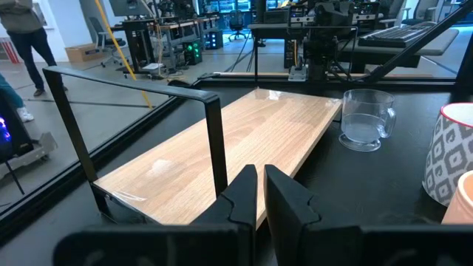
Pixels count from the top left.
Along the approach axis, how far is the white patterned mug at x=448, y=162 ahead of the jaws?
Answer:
approx. 0.132 m
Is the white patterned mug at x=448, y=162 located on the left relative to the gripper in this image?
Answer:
no
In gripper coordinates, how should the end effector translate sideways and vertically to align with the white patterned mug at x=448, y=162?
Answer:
0.215 m to the right; 0.059 m down
